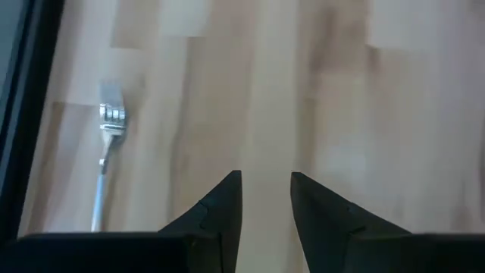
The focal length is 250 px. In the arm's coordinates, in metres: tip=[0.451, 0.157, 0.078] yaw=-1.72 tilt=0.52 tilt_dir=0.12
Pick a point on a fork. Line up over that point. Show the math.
Fork: pixel (111, 106)
Where the gripper would land: (274, 179)
Gap right in the picture ≈ -0.136 m
Gap up in the picture ≈ 0.062 m
Picture right, in the arm's axes = (cos(yaw), sin(yaw)) = (cos(-1.72), sin(-1.72)) = (-0.149, -0.989)
Picture up, in the arm's axes = (-sin(yaw), cos(yaw)) = (0.989, -0.149)
Move = gap right × picture right + gap up × picture up = -0.136 × (-0.149, -0.989) + 0.062 × (0.989, -0.149) = (0.082, 0.125) m
Target = tip + move = (0.451, 0.157) + (0.082, 0.125) = (0.533, 0.282) m
Length of the move = √(0.082² + 0.125²) = 0.149 m
Lined up before the move (within 0.02 m)? 0.149 ≥ 0.02, so no
